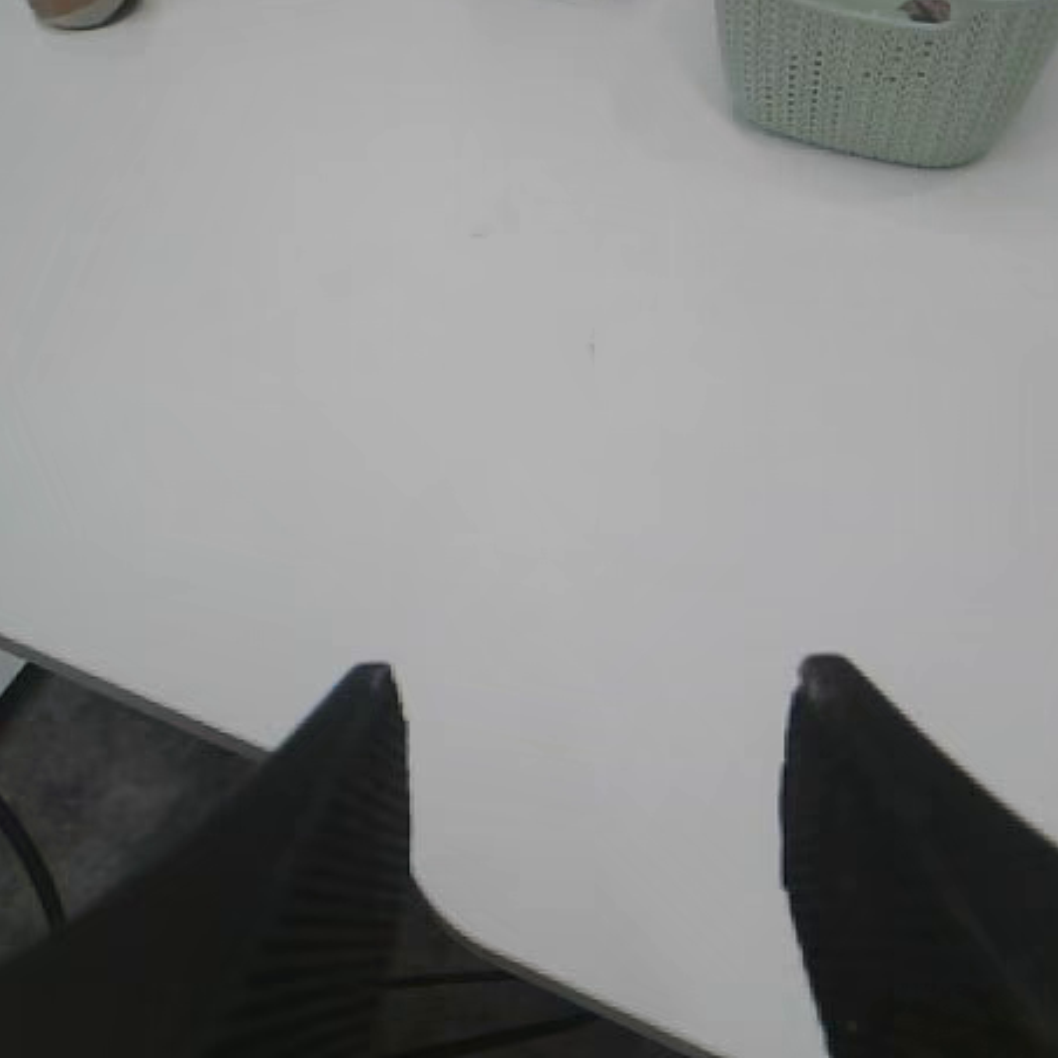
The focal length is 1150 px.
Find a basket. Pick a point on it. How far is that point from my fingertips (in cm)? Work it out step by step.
Where the fingertips would meet: pixel (587, 693), depth: about 12.1 cm
Basket: pixel (832, 69), depth: about 48.0 cm
Forward = object depth - fingertip depth = 48.0 - 12.1 = 35.9 cm
Right of the fingertips: about 9.8 cm
Down from the fingertips: about -18.5 cm
Straight-line distance = sqrt(forward^2 + right^2 + down^2) = sqrt(35.9^2 + 9.8^2 + (-18.5)^2) = 41.6 cm
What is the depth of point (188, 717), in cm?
36.2
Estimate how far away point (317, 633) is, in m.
0.38
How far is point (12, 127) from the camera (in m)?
0.55
